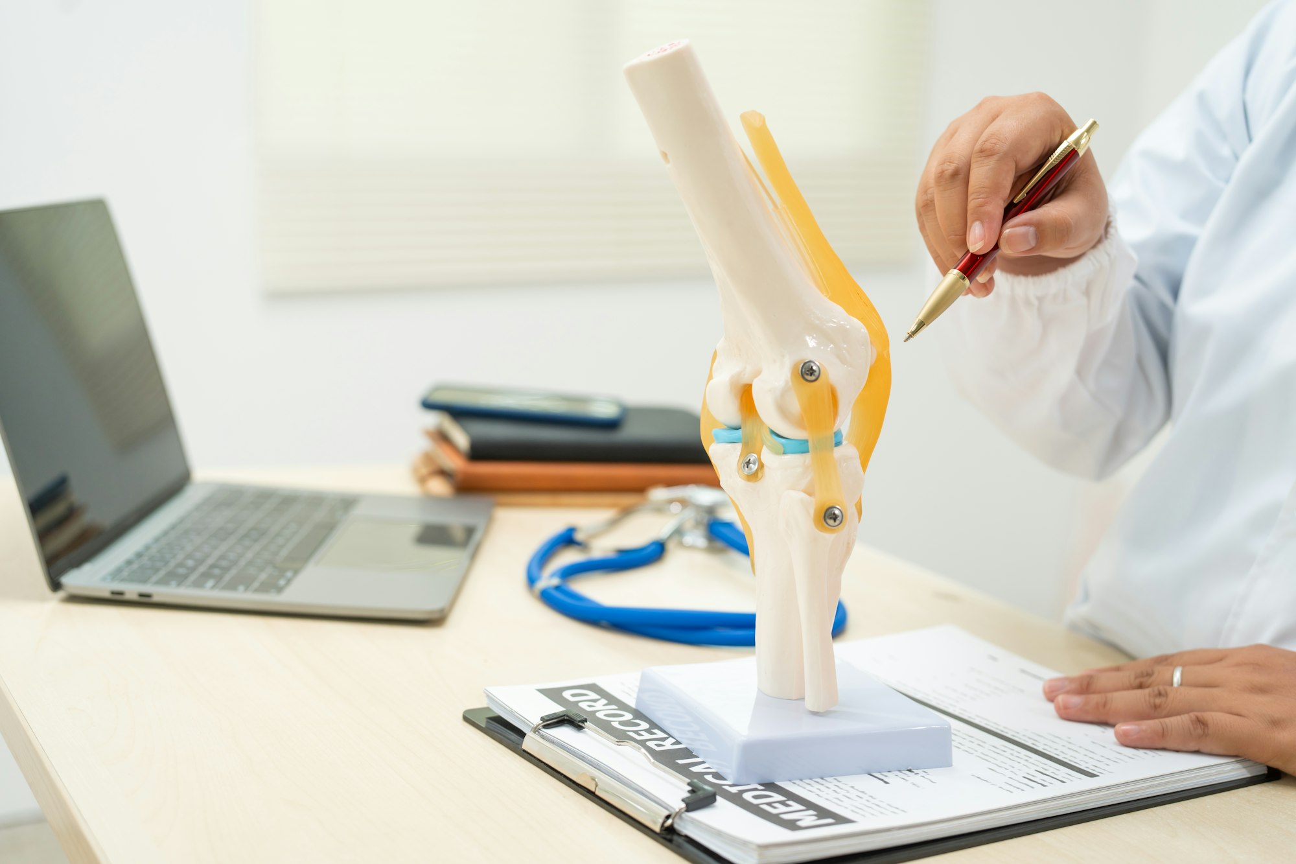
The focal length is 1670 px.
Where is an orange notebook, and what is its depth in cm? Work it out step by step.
Position in the image: (558, 474)
Endpoints: (437, 463), (717, 481)
Apparent span = sqrt((717 - 437)^2 + (481 - 463)^2) = 281 px
Actual span ≈ 19.3 cm
Distance = focal length * actual span / apparent span = 1670 * 19.3 / 281 = 114.7 cm
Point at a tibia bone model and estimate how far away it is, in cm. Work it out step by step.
Position in the image: (775, 369)
Endpoints: (682, 42), (832, 706)
Apparent span = sqrt((832 - 682)^2 + (706 - 42)^2) = 681 px
Actual span ≈ 29.0 cm
Distance = focal length * actual span / apparent span = 1670 * 29.0 / 681 = 71.1 cm
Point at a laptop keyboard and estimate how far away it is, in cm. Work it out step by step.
Position in the image: (236, 542)
Endpoints: (104, 579), (358, 498)
Apparent span = sqrt((358 - 104)^2 + (579 - 498)^2) = 267 px
Actual span ≈ 15.5 cm
Distance = focal length * actual span / apparent span = 1670 * 15.5 / 267 = 96.9 cm
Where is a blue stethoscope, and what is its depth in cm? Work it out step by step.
Position in the image: (653, 620)
Endpoints: (526, 566), (845, 607)
Apparent span = sqrt((845 - 526)^2 + (607 - 566)^2) = 322 px
Actual span ≈ 18.3 cm
Distance = focal length * actual span / apparent span = 1670 * 18.3 / 322 = 94.9 cm
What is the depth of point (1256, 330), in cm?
91.9
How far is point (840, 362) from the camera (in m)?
0.711
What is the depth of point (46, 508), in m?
0.883
